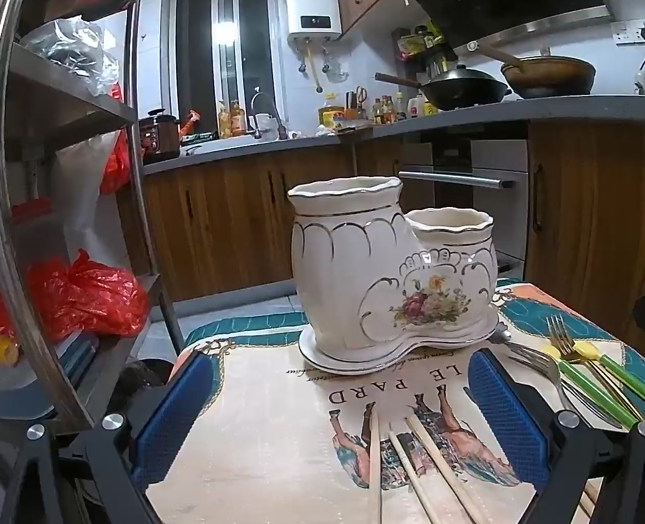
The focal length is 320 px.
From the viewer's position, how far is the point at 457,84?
3.159 feet

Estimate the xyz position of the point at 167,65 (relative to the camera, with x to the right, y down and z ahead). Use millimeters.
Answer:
(-1067, -1328, 1670)

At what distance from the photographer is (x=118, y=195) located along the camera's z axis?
1.278 meters

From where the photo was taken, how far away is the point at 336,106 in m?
1.893

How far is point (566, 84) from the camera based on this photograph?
22.63 inches

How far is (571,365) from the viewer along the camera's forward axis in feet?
0.642

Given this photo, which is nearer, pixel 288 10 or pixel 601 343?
pixel 601 343

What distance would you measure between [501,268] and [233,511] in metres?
0.761

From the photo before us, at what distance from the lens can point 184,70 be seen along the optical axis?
175.6 cm

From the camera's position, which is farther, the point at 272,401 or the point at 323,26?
the point at 323,26

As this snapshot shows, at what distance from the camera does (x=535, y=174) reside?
553mm

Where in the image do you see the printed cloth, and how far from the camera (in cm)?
[259,486], 15.3 cm

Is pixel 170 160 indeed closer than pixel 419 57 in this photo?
Yes

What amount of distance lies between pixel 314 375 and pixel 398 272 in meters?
0.115

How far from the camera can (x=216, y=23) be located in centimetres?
170.6

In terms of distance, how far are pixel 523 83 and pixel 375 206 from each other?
2.852 ft

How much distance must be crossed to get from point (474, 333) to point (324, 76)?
2.093 m

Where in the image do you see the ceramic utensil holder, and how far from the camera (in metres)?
(383,274), 0.209 metres

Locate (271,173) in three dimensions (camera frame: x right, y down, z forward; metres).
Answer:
(-0.243, -0.422, 1.464)
